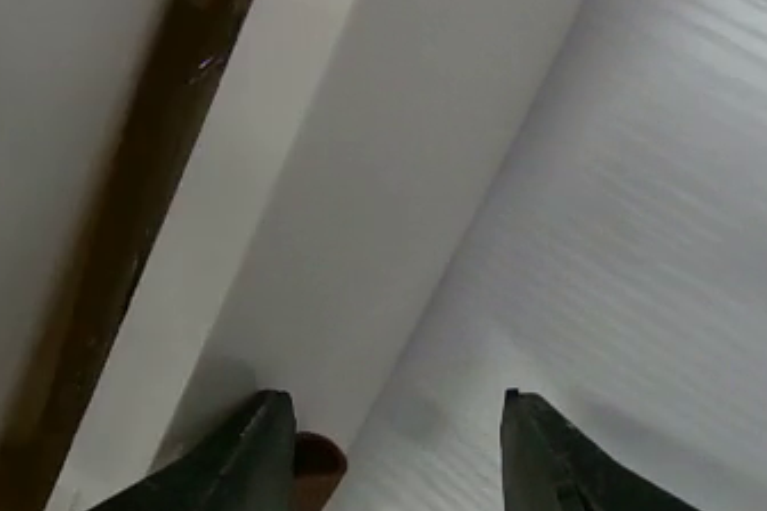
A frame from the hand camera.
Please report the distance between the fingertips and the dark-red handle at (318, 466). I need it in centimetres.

Around 2.1cm, I'd say.

